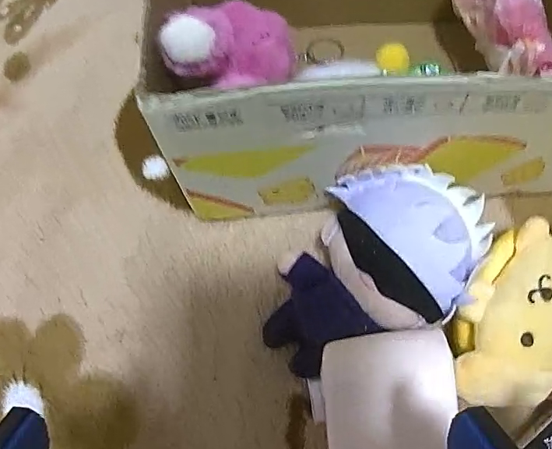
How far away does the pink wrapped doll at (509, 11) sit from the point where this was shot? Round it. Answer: around 0.22 m
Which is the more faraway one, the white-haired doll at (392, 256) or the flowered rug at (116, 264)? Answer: the flowered rug
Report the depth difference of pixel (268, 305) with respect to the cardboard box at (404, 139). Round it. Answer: around 0.04 m
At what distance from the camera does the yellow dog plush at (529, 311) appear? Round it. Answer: around 0.19 m
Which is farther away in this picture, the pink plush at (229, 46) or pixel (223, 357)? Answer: pixel (223, 357)
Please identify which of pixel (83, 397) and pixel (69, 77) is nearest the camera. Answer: pixel (83, 397)
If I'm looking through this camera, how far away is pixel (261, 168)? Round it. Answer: around 0.21 m
